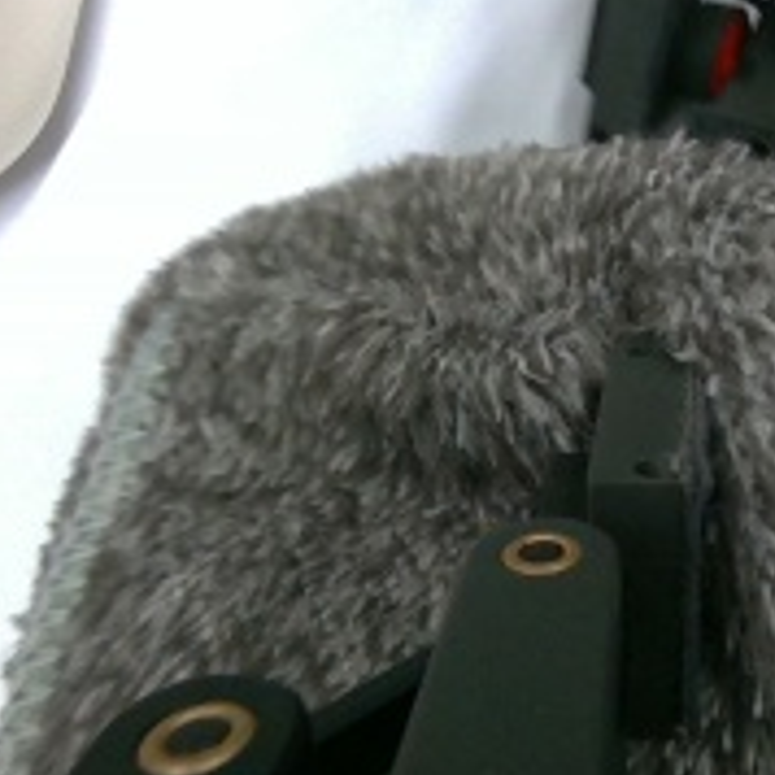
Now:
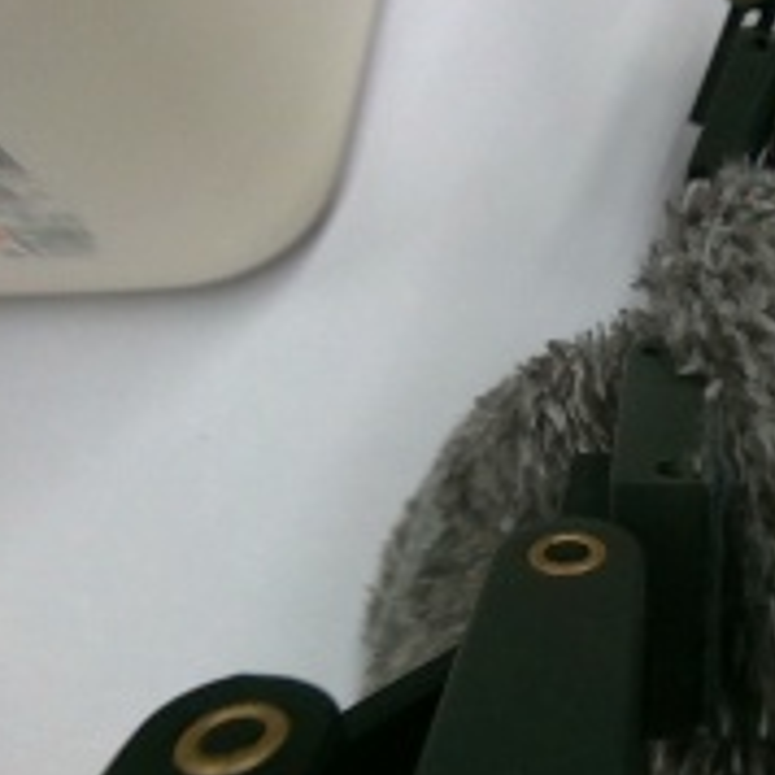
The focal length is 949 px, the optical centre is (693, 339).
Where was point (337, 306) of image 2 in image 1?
[74, 237]
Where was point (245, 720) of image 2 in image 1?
on the gripper
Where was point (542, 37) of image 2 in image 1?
out of view
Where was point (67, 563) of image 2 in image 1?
out of view
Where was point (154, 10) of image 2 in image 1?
out of view
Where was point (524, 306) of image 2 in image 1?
hidden
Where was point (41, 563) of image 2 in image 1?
out of view
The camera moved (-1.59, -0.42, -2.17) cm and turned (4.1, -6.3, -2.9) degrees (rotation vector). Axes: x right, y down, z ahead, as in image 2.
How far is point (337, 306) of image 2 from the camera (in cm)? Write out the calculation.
Match in image 1: (74, 237)
Lens distortion: small
Corrected for the turn = (74, 237) rotated by (-4.1, 6.3, 2.9) degrees = (220, 283)
Shift in x = 220 - 337 = -117 px
Pixels from centre = 220 - 693 = -473 px
Depth = (focal length × move right - pixels from centre × move ahead) / shift = (949 × (-1.59) - (-473) × (-2.17)) / (-117) = (-1508.91 - 1026.41) / (-117) = -2535.32 / (-117) = 21.7 cm
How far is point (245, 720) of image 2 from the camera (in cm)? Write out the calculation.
Match in image 1: it moves with the camera, so can't triangulate
Depth by eye ≈ 5.8 cm
